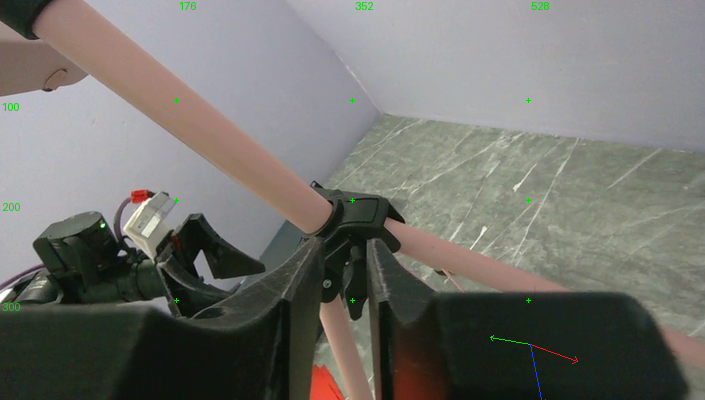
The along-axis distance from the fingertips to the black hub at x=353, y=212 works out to 2 cm.
